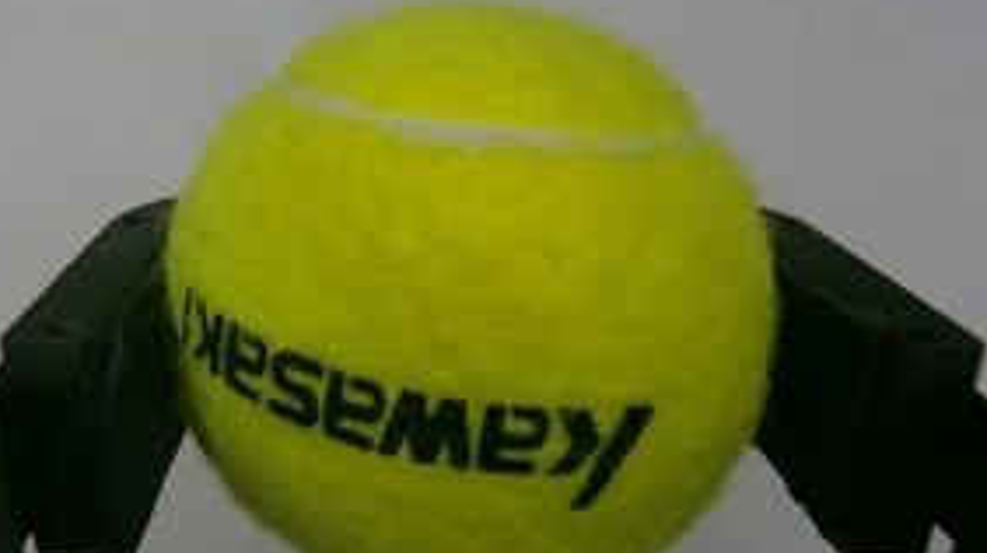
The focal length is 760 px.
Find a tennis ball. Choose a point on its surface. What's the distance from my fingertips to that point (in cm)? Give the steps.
Where the fingertips would meet: pixel (447, 246), depth ≈ 11.2 cm
Tennis ball: pixel (474, 285), depth ≈ 6.2 cm
Forward = object depth - fingertip depth = 6.2 - 11.2 = -5.0 cm
Right of the fingertips ≈ -0.2 cm
Down from the fingertips ≈ 0.0 cm
Total distance = √(forward² + right² + down²) = √((-5.0)² + (-0.2)² + 0.0²) = 5.0 cm
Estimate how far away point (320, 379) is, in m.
0.07
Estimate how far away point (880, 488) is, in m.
0.07
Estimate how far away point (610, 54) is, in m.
0.08
